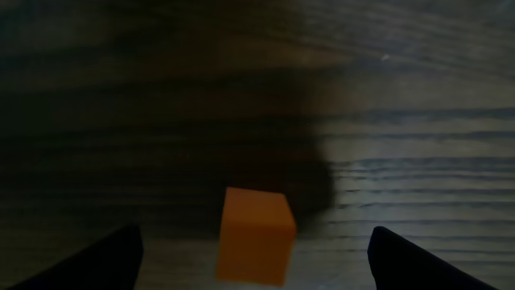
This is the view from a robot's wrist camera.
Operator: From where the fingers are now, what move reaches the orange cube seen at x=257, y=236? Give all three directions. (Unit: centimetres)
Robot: Right by 0.2 cm, up by 0.8 cm and back by 0.5 cm
